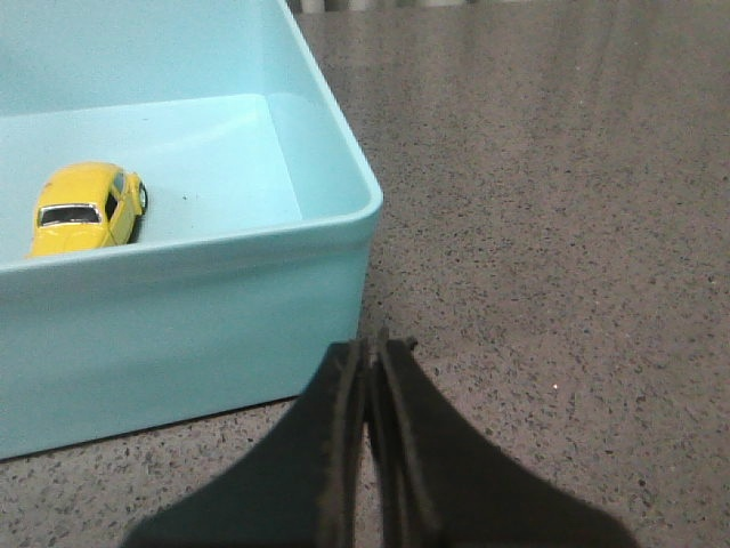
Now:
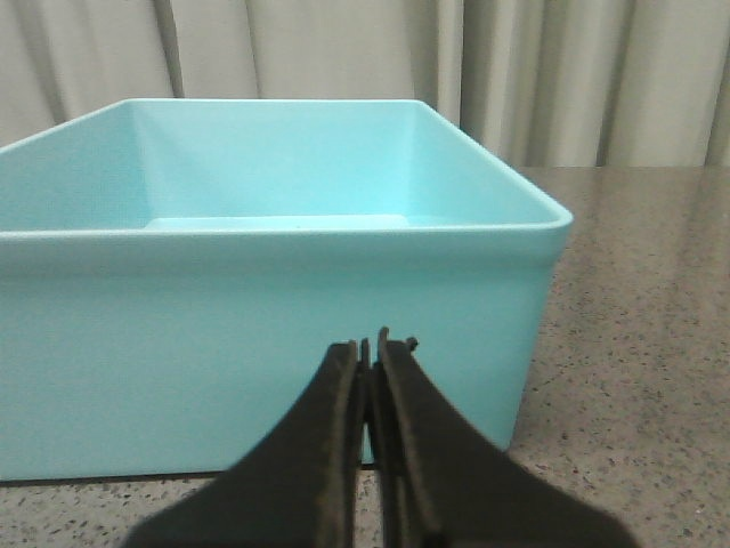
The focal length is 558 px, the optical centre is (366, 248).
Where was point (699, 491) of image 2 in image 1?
[503, 390]
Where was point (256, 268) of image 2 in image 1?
[57, 296]
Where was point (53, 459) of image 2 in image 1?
out of view
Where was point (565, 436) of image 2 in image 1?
hidden
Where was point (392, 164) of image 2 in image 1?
[241, 38]
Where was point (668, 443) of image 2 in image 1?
[485, 345]
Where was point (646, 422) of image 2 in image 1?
[470, 326]
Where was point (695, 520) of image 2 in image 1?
[496, 418]
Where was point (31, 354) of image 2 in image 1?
out of view
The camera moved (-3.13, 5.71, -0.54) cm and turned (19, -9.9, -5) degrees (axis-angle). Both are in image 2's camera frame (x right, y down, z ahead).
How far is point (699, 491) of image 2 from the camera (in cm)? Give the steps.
In image 1: (503, 390)
Lens distortion: small
Corrected for the turn = (503, 390) rotated by (-19, 9.9, 5) degrees = (620, 653)
Shift in y = 653 - 491 = 162 px
Pixels from centre = 653 - 248 = 405 px
Depth = (focal length · move down - pixels from centre · move ahead) / shift = (558 · 5.71 - 405 · (-0.54)) / 162 = (3186.18 - (-218.7)) / 162 = 3404.88 / 162 = 21.0 cm
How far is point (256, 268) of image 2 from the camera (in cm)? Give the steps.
In image 1: (57, 296)
Lens distortion: small
Corrected for the turn = (57, 296) rotated by (-19, 9.9, 5) degrees = (144, 459)
Shift in y = 459 - 268 = 191 px
Pixels from centre = 459 - 248 = 211 px
Depth = (focal length · move down - pixels from centre · move ahead) / shift = (558 · 5.71 - 211 · (-0.54)) / 191 = (3186.18 - (-113.94)) / 191 = 3300.12 / 191 = 17.3 cm
